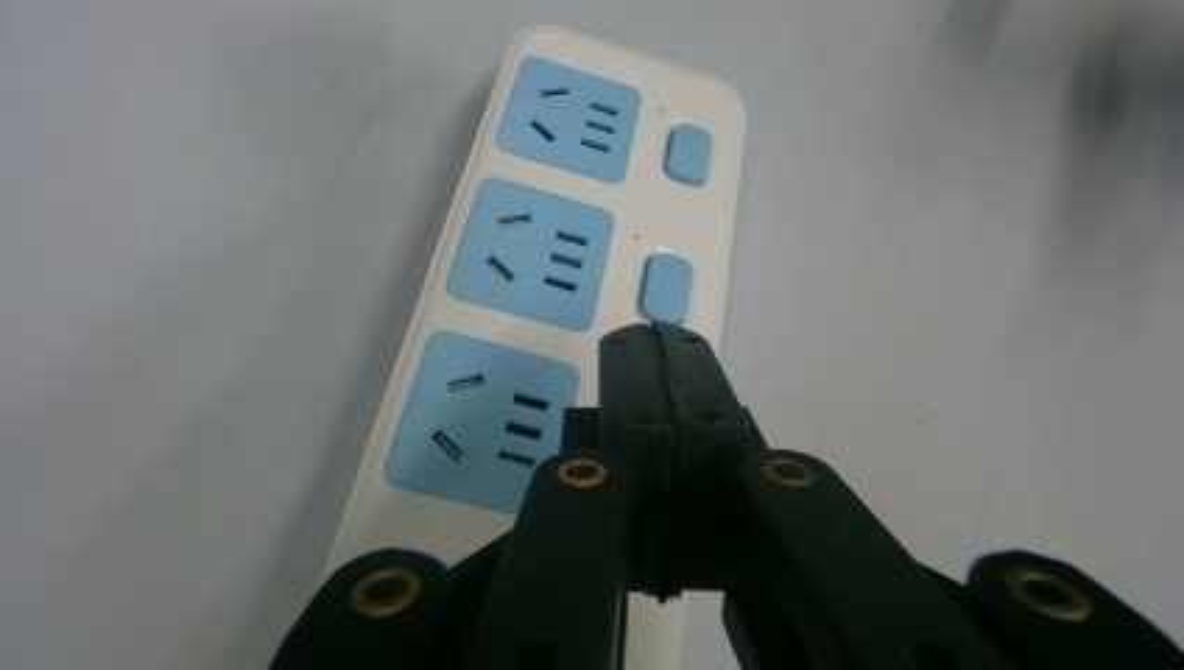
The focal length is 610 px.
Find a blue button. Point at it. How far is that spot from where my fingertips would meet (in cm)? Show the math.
Where the fingertips would meet: pixel (643, 375), depth: about 11.4 cm
Blue button: pixel (666, 286), depth: about 14.8 cm
Ahead = object depth - fingertip depth = 14.8 - 11.4 = 3.4 cm
Right of the fingertips: about 0.8 cm
Down from the fingertips: about -2.0 cm
Straight-line distance = sqrt(ahead^2 + right^2 + down^2) = sqrt(3.4^2 + 0.8^2 + (-2.0)^2) = 4.0 cm
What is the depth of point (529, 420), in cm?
13.1
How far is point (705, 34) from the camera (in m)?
0.226
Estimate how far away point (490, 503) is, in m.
0.123
